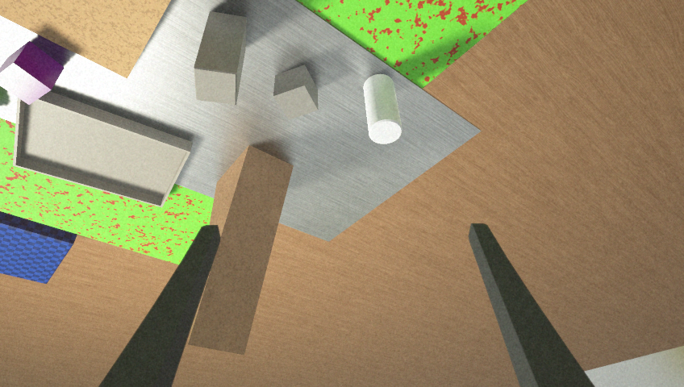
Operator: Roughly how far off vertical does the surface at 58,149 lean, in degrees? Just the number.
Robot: 90
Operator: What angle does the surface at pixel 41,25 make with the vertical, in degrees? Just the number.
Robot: 79
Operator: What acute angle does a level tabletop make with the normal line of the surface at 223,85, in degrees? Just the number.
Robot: 90
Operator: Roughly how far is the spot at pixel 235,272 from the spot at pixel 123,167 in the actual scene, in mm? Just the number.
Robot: 184
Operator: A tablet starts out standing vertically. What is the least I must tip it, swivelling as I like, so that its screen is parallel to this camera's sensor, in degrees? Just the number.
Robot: 38
